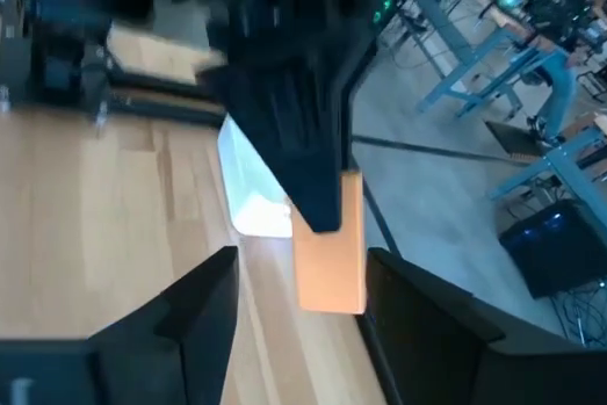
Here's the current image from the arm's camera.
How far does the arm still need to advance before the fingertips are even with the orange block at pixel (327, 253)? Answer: about 5.1 cm
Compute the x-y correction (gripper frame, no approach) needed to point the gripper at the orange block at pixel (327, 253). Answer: 1.8 cm to the right, 2.2 cm down
